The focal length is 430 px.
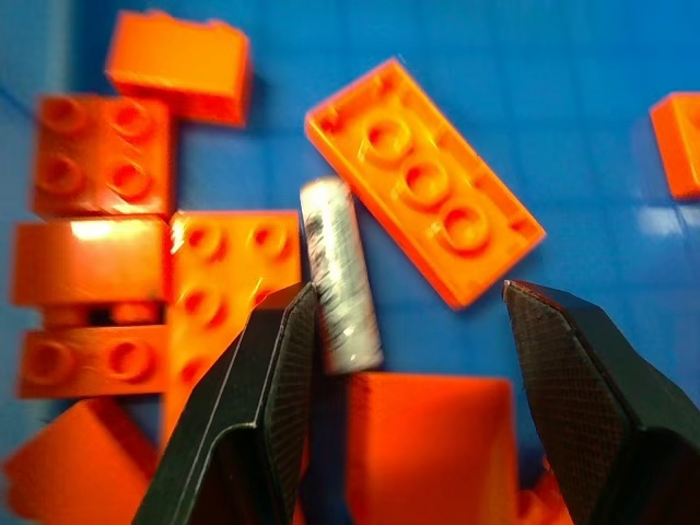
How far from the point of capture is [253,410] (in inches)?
2.42

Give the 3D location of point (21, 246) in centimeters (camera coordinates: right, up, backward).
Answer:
(-7.1, 0.3, -9.3)

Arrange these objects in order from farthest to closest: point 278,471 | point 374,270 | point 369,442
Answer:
point 374,270 → point 369,442 → point 278,471

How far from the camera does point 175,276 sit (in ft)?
0.33

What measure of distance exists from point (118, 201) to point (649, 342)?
0.15 m

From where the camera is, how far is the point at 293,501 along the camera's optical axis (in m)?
0.07

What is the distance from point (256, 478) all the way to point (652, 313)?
0.12 meters

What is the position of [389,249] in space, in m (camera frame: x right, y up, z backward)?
(0.012, 0.003, -0.115)

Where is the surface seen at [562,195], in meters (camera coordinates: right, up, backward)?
(0.065, 0.020, -0.129)

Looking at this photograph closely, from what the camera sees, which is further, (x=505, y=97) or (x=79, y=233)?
(x=505, y=97)

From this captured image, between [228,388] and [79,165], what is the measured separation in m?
0.07

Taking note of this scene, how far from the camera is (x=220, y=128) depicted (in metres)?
0.12

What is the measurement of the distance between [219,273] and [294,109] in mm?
53

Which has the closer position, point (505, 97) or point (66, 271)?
point (66, 271)

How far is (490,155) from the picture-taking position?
128 millimetres

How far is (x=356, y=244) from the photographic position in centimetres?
10.7

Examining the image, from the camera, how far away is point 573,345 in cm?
7.2

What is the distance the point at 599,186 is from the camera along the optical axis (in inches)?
5.20

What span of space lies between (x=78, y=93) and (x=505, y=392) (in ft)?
0.43

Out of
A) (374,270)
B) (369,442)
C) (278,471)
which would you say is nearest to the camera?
(278,471)

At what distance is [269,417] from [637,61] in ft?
0.55

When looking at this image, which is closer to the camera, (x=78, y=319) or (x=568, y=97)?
(x=78, y=319)

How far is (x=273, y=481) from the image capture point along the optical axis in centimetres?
6.5
